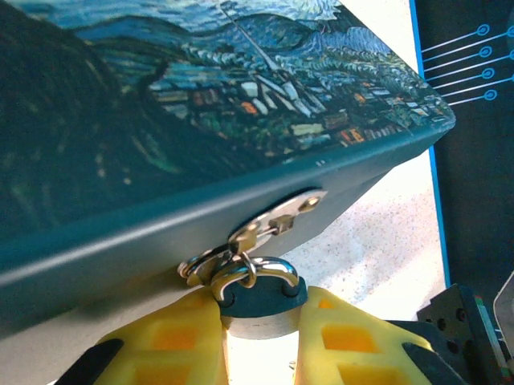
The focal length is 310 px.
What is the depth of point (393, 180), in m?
0.424
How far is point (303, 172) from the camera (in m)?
0.069
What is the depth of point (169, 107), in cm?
6.4
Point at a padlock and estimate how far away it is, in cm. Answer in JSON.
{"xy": [261, 312], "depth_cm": 7.3}
